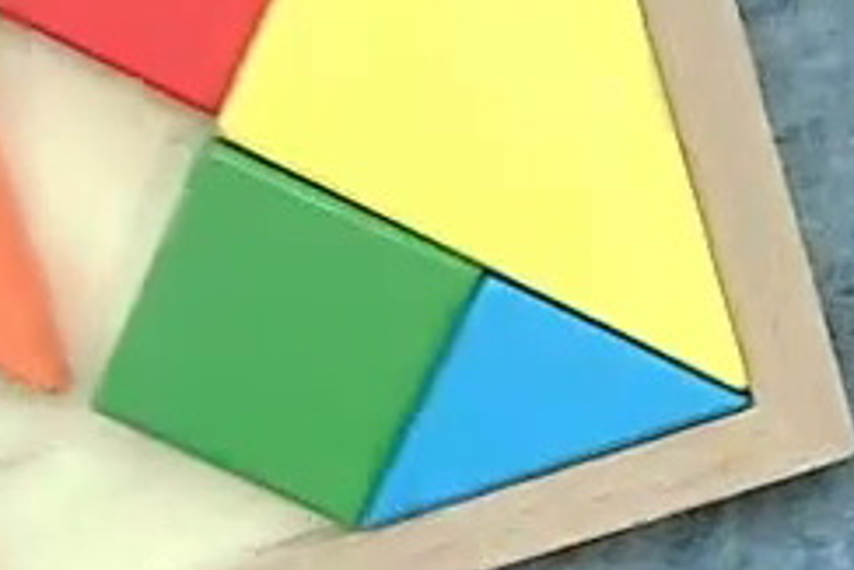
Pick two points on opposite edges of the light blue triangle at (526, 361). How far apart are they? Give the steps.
Physical span: about 2.3 cm
Opposite edges: (501, 281), (559, 464)
Span in pixels = sqrt((559 - 501)^2 + (464 - 281)^2) = 192 px
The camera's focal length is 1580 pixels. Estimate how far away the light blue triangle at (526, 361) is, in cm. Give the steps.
Depth = focal length * physical span / span in pixels = 1580 * 2.3 / 192 = 18.9 cm
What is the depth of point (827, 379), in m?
0.184
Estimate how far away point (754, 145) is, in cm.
17.8
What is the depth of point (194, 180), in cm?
18.1
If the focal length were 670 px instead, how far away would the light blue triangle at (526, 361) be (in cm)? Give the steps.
Depth = focal length * physical span / span in pixels = 670 * 2.3 / 192 = 8.0 cm
